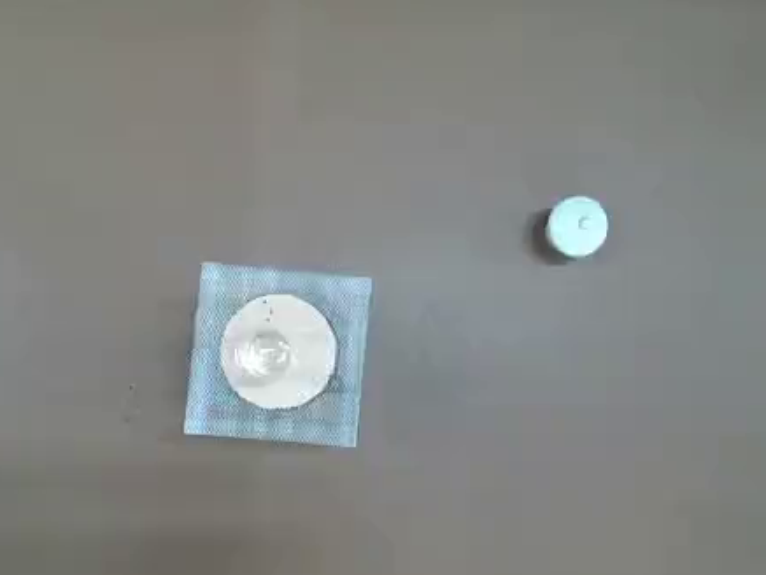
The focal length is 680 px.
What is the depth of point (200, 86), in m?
0.621
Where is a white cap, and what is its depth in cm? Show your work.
Pixel: (575, 223)
Edges: (555, 248), (599, 205)
Span in the image = √((599 − 555)² + (248 − 205)²) = 62 px
Real span ≈ 5.2 cm
Depth = focal length × real span / span in the image = 680 × 5.2 / 62 = 57.0 cm
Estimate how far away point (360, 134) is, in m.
0.620
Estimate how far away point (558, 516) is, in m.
0.621
